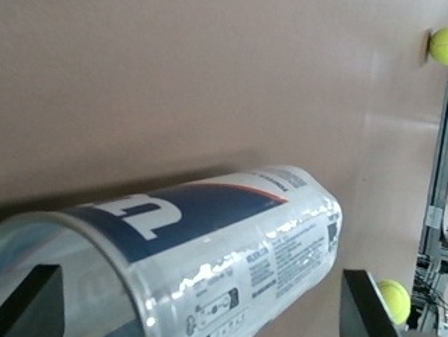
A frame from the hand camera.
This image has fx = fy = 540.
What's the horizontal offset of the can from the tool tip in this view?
Left by 0.3 inches
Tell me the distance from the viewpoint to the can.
6.5 inches
